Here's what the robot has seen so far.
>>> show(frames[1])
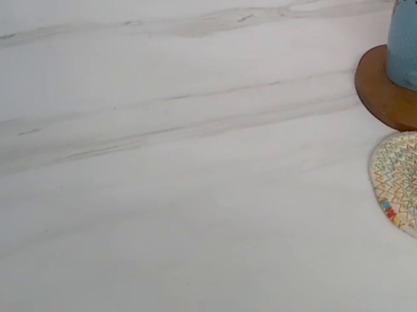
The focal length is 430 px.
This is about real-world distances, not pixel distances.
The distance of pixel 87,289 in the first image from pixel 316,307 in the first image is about 15 cm.
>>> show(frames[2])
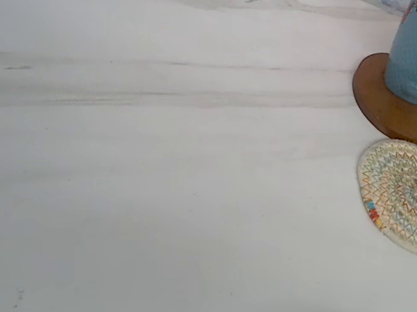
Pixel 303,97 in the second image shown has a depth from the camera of 39 cm.
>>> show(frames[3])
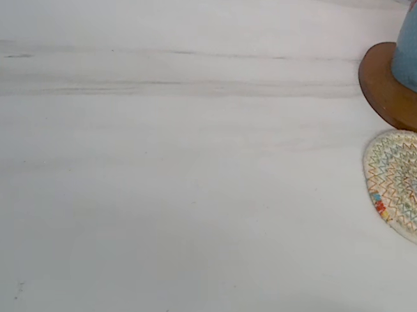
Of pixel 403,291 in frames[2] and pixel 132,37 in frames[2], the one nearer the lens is pixel 403,291 in frames[2].
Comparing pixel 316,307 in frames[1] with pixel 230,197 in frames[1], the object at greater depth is pixel 230,197 in frames[1].
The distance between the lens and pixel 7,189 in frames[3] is 30 cm.
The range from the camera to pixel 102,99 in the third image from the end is 39 cm.
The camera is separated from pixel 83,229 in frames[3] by 29 cm.
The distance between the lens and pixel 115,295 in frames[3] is 27 cm.
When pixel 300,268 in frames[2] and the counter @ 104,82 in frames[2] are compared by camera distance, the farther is the counter @ 104,82 in frames[2].
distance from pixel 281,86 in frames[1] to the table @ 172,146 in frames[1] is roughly 12 cm
